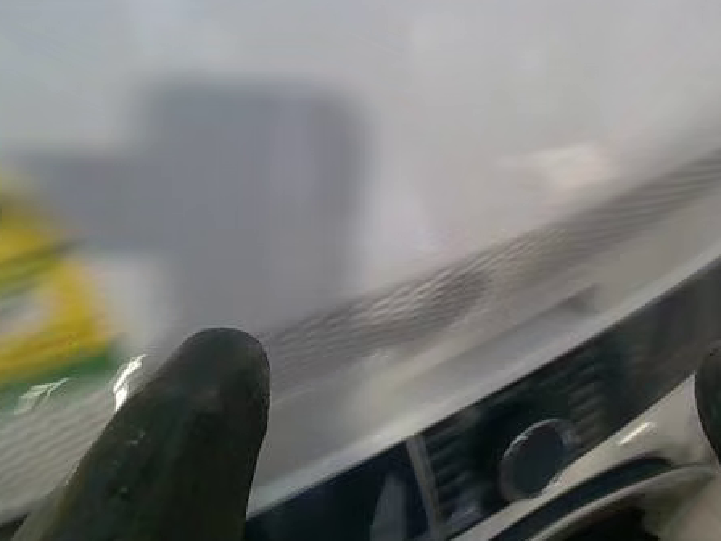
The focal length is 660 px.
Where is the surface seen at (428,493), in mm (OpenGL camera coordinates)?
(37, -118, -337)

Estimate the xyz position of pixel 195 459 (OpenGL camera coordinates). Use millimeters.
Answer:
(-17, -20, -70)

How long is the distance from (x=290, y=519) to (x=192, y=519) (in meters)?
0.252

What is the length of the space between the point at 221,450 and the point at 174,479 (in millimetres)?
12

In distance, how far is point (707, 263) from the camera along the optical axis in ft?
1.145

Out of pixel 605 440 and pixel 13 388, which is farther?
pixel 605 440

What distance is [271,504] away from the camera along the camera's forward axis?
0.956 feet

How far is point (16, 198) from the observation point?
13.4cm

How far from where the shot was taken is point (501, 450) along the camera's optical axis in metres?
0.351

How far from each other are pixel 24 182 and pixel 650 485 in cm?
43.1

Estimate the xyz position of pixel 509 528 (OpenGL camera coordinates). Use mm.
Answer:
(90, -155, -377)

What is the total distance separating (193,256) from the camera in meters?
0.163

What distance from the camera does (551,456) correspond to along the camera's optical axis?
0.372m

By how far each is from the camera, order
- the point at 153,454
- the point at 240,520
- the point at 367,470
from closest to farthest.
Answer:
the point at 153,454, the point at 240,520, the point at 367,470

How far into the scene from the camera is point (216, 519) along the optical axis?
2.97 inches

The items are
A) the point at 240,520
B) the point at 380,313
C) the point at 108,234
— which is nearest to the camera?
the point at 240,520

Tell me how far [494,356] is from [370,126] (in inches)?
6.47

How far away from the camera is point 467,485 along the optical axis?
0.348m

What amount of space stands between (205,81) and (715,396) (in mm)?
112

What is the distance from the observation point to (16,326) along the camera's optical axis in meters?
0.153

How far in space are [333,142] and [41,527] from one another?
0.118m

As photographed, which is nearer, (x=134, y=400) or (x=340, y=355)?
(x=134, y=400)

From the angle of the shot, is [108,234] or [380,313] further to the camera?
[380,313]
